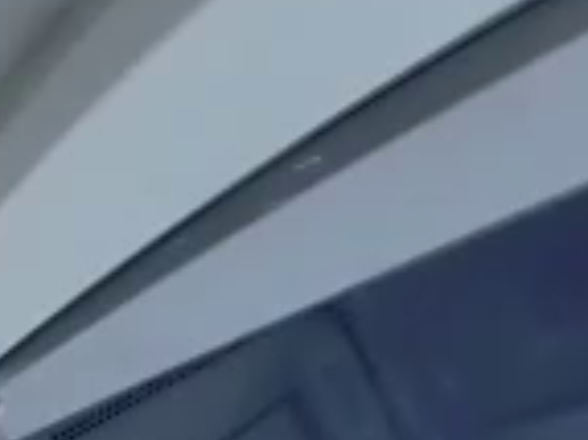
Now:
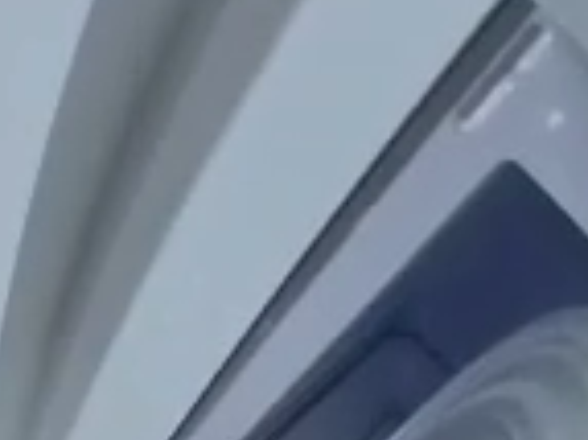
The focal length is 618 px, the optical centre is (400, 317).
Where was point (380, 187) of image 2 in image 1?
[462, 84]
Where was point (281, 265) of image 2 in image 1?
[210, 179]
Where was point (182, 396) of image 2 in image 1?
[58, 288]
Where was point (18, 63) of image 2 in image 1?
out of view
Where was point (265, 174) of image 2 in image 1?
[226, 72]
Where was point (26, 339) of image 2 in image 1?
out of view
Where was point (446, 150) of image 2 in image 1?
out of view
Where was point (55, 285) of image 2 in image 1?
out of view
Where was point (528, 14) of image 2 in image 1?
out of view
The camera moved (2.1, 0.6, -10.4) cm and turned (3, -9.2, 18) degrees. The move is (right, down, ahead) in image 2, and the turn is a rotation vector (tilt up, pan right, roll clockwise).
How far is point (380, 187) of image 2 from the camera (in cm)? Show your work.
Same point in image 1: (462, 84)
Lens distortion: too large to triangulate
Depth ≈ 20.4 cm
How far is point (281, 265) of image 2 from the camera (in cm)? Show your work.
Same point in image 1: (210, 179)
Lens distortion: too large to triangulate
Depth ≈ 88.0 cm
